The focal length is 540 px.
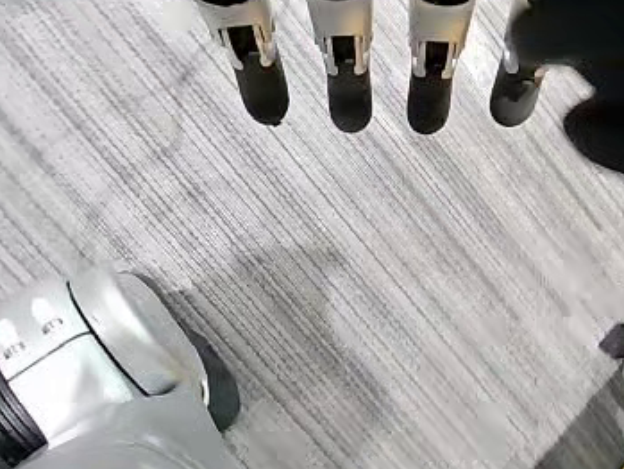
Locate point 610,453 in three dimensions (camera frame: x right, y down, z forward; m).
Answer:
(0.386, 0.283, 0.664)

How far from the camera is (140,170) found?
57.3 cm

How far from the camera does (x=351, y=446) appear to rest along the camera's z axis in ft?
1.950

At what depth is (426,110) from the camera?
0.188 m

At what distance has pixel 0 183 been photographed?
1.793ft

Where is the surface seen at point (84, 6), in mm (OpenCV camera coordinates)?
(-226, -231, 575)

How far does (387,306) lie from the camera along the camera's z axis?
61.6 cm

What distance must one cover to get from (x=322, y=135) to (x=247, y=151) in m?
0.087

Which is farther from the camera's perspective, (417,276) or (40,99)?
(417,276)

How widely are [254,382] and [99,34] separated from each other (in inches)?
15.30

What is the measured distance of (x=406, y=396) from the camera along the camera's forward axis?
2.008ft

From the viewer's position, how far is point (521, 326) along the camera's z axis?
651 mm

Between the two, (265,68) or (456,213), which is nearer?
(265,68)

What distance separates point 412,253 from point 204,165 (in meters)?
0.252

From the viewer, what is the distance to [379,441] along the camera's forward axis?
0.602m

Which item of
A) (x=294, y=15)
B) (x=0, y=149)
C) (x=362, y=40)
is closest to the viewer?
(x=362, y=40)

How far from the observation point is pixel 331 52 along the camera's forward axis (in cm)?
16.2

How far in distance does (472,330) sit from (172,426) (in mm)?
447

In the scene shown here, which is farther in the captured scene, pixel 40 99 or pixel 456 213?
pixel 456 213

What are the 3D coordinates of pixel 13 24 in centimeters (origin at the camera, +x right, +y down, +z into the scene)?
(-28.5, -20.4, 56.0)

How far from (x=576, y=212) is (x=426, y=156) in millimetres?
229

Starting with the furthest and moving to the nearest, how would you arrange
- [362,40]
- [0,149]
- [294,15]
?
[294,15] → [0,149] → [362,40]

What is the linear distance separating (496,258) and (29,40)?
1.824 feet
